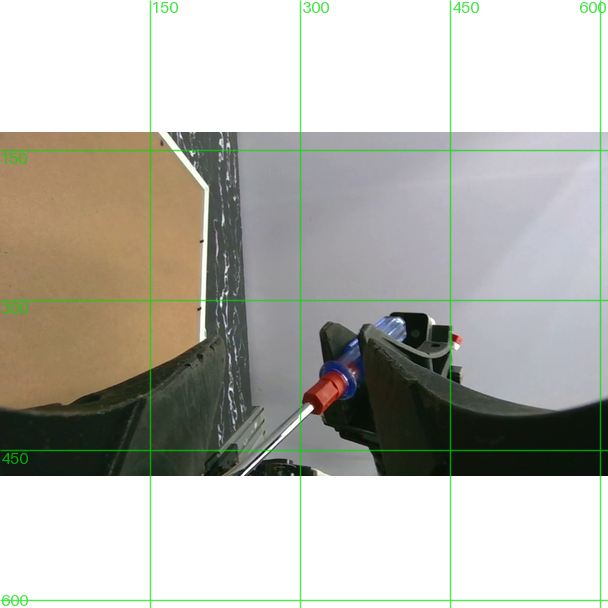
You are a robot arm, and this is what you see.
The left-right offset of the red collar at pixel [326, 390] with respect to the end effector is 1.7 centimetres to the right.
